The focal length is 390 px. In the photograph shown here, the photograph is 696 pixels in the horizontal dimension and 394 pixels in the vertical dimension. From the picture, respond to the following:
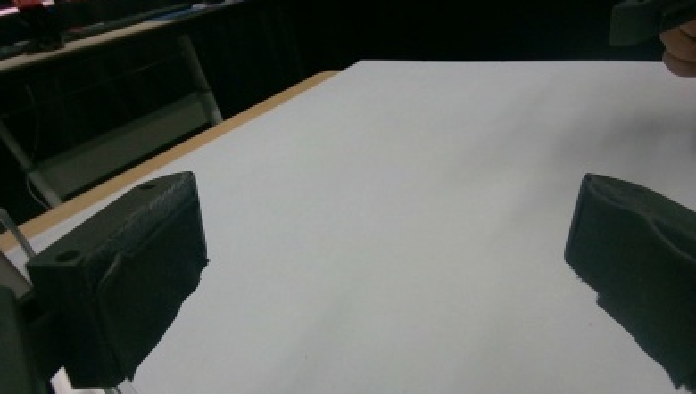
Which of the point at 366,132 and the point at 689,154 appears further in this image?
the point at 366,132

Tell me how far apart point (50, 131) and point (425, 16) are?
1628 mm

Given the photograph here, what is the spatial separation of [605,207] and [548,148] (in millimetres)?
285

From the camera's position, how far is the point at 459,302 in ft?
0.70

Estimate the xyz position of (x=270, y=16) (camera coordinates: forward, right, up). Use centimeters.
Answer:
(246.3, -48.9, 114.1)

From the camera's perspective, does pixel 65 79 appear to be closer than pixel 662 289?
No

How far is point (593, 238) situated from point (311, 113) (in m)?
0.46

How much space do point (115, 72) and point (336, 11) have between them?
1.10 meters

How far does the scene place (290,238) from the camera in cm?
29.5

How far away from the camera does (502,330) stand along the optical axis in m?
0.19

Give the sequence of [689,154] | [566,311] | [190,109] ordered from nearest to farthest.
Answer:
[566,311] → [689,154] → [190,109]

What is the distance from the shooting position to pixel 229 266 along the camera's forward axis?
280mm

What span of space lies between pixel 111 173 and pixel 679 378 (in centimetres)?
191.8

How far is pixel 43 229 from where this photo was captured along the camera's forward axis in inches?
16.29

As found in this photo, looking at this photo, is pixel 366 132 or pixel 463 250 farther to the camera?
pixel 366 132

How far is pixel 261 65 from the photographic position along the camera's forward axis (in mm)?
2507

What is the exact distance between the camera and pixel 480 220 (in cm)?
26.9

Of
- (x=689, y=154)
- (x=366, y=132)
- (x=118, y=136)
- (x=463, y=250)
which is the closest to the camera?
(x=463, y=250)

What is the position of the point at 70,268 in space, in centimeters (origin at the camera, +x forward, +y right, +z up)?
(5.8, -4.1, -1.1)

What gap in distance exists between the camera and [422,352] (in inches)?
7.57

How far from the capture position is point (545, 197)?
0.28 meters

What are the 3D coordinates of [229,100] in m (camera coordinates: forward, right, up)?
(2.398, -0.727, 0.593)

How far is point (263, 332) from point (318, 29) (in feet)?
4.88
